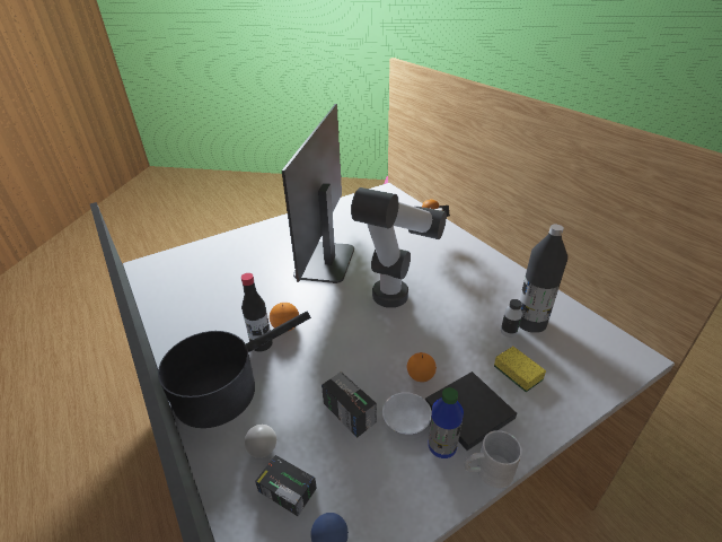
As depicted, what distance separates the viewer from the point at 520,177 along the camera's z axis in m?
1.360

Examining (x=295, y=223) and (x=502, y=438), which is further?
(x=295, y=223)

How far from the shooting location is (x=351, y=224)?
1723 millimetres

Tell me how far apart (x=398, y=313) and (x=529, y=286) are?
1.210 feet

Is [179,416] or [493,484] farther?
[179,416]

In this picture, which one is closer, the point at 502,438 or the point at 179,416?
the point at 502,438

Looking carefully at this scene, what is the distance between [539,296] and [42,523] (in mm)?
1851

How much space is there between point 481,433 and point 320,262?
0.770 meters

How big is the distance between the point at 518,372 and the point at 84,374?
202.4 cm

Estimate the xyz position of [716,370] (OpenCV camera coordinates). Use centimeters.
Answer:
(165.2, 46.3, 207.0)

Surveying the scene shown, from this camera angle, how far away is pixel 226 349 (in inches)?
44.55

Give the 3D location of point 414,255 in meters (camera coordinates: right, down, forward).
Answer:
(0.185, -0.053, 1.543)

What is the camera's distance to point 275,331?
107.6 centimetres

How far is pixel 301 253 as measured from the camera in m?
1.238

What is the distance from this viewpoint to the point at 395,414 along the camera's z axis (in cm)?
102.4

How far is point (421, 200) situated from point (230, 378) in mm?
1081

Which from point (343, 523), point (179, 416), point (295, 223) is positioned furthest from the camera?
point (295, 223)

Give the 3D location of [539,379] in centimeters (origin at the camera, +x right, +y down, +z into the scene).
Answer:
(43.4, 26.4, 108.2)

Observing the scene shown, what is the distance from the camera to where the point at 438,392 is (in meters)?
1.050

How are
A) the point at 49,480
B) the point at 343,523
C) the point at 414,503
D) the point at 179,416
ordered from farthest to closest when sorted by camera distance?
the point at 49,480 > the point at 179,416 > the point at 414,503 > the point at 343,523

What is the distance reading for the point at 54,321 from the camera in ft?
8.021

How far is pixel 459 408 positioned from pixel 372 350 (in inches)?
14.13

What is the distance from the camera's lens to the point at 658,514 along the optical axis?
1566 mm
